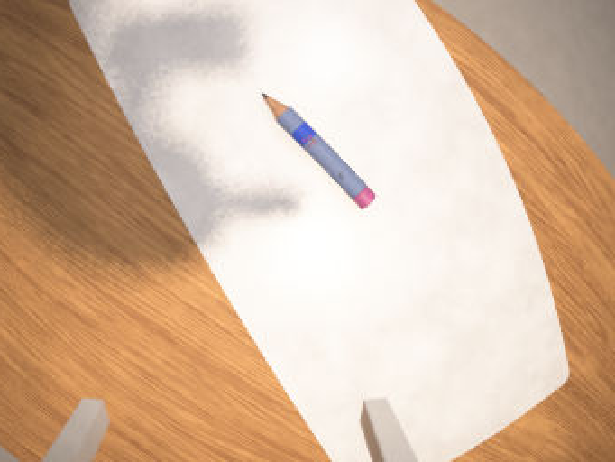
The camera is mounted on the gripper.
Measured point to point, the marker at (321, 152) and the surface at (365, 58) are 10.1 cm apart.
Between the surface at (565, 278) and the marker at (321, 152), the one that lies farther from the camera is the surface at (565, 278).
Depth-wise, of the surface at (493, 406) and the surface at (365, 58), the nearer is the surface at (365, 58).
